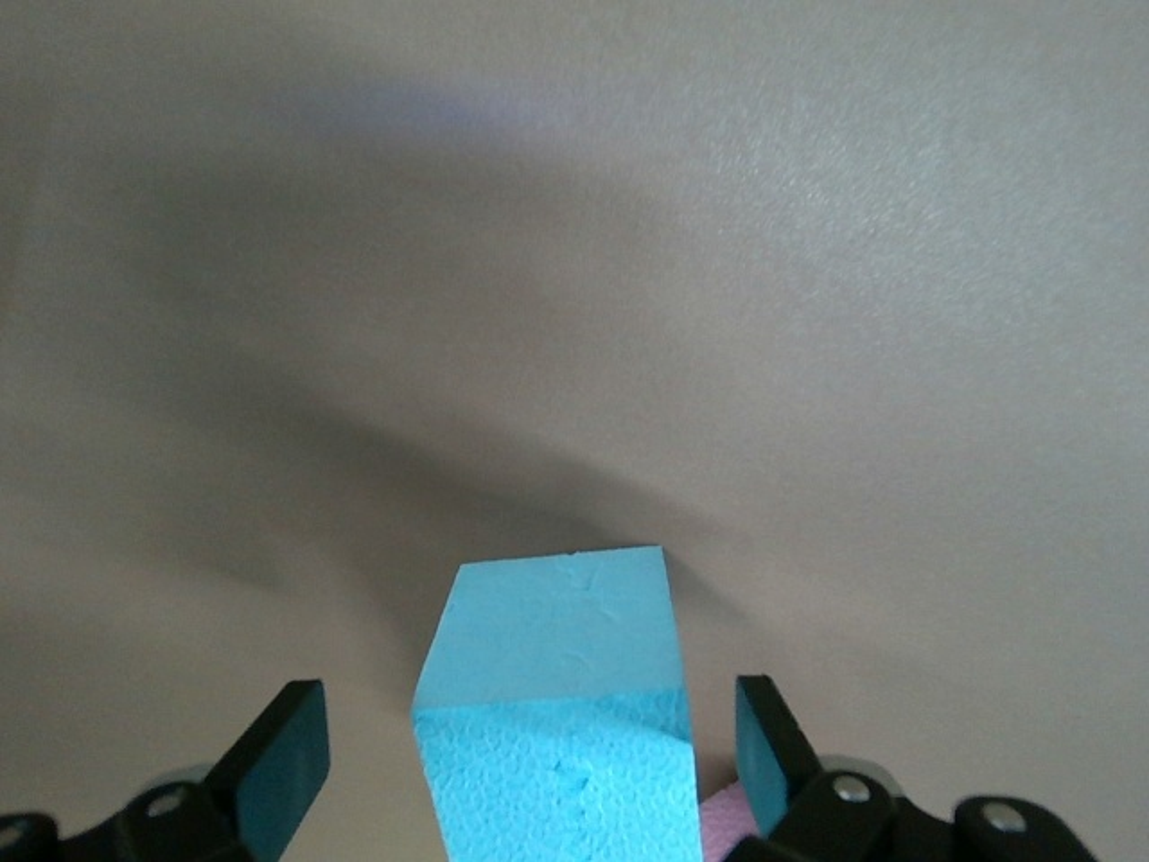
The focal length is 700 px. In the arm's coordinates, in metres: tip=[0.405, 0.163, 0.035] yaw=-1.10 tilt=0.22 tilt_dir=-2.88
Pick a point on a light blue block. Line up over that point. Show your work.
Light blue block: at (552, 710)
Where the gripper would land: (533, 686)
Offset right in the image ≈ 0.006 m
Offset up in the image ≈ 0.012 m (as if seen from straight overhead; perspective puts the point's pixel below the landing spot)
Image right, in the arm's axes = (cos(yaw), sin(yaw)) = (cos(-1.10), sin(-1.10)) = (0.454, -0.891)
Image up, in the arm's axes = (-sin(yaw), cos(yaw)) = (0.891, 0.454)
Move = offset right · image right + offset up · image up = 0.006 · (0.454, -0.891) + 0.012 · (0.891, 0.454) = (0.013, 0.000) m
New position = tip + move = (0.405, 0.163) + (0.013, 0.000) = (0.418, 0.163) m
Length of the move = √(0.013² + 0.000²) = 0.013 m
Lined up before moving (within 0.02 m)? 0.013 < 0.02, so yes
